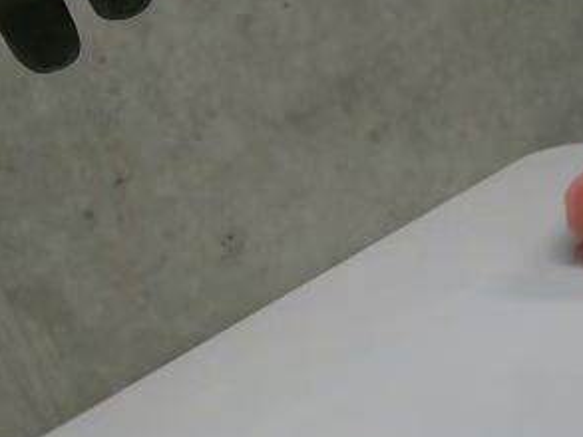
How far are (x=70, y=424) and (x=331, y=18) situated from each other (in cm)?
46.1

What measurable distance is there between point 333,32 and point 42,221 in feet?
1.132

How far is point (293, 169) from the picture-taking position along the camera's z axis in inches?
30.92

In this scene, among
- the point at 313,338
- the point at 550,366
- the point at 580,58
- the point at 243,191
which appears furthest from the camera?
the point at 580,58

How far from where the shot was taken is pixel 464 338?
53.8 cm

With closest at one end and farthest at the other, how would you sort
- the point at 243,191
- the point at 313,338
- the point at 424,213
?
the point at 313,338 < the point at 243,191 < the point at 424,213

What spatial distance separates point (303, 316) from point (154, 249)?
147 millimetres

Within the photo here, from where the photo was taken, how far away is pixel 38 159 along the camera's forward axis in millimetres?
660

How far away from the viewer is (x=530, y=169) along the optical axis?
2.896 ft

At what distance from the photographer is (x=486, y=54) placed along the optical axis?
0.917 m

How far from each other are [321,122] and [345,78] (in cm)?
5.5

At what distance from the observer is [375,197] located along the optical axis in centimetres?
83.8

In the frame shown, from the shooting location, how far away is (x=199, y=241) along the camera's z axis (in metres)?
0.735

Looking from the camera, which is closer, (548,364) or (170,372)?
(548,364)

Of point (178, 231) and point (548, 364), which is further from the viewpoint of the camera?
point (178, 231)

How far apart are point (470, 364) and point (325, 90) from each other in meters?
0.386

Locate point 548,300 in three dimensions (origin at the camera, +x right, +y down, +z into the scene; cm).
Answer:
(18.3, 5.9, 54.4)

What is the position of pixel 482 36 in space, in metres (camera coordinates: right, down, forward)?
(0.225, -0.214, 0.912)

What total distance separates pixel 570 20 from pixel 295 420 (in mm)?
709

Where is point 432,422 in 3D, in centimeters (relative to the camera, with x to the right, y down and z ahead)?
(8.3, 12.0, 45.0)

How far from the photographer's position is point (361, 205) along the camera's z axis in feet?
2.719

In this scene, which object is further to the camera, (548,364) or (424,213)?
(424,213)

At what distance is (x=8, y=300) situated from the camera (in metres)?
0.651
